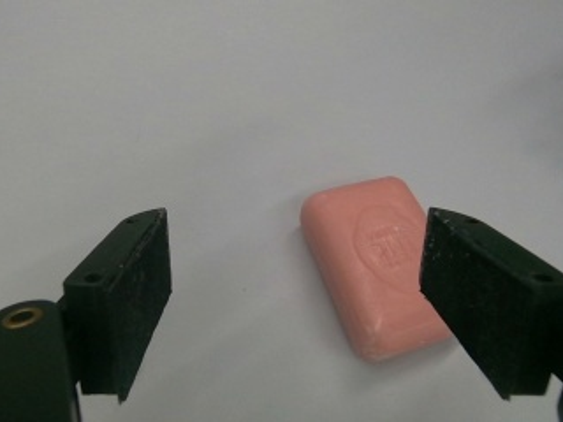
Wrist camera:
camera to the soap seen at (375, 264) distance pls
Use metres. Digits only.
0.159
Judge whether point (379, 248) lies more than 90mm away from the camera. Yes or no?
Yes
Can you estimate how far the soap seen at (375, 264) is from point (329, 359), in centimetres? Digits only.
4.5
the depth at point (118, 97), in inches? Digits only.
9.3
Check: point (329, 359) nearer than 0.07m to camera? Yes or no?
No
